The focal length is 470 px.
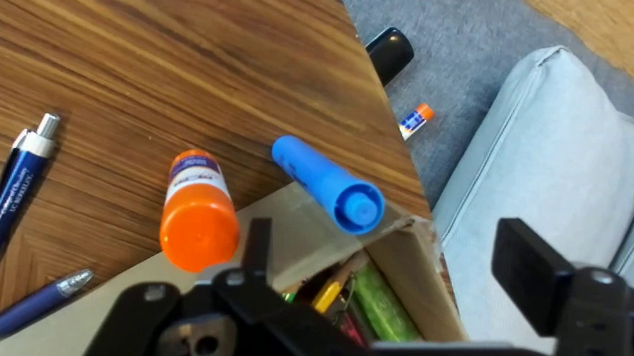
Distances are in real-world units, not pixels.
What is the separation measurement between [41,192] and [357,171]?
6.65 inches

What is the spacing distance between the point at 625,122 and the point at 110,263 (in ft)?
2.27

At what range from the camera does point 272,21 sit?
24.6 centimetres

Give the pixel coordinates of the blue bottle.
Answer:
(325, 184)

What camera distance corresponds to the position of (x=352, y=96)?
0.27m

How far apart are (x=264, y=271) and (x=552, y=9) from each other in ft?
2.75

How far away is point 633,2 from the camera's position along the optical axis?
833 mm

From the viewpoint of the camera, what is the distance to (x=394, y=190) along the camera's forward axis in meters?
0.28

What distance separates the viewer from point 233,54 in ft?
0.81

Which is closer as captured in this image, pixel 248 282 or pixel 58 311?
pixel 248 282

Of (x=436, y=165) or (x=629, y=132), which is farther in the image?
(x=436, y=165)

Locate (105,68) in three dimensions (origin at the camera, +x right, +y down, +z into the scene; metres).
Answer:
(-0.105, -0.054, 0.233)

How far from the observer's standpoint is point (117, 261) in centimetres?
25.4

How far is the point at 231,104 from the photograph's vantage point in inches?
9.87

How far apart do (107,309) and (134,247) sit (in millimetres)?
44

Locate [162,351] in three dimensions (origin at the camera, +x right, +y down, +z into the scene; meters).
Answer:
(-0.033, 0.037, 0.098)

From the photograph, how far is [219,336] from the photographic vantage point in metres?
0.11

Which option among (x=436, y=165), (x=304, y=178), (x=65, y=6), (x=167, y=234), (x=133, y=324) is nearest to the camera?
(x=133, y=324)
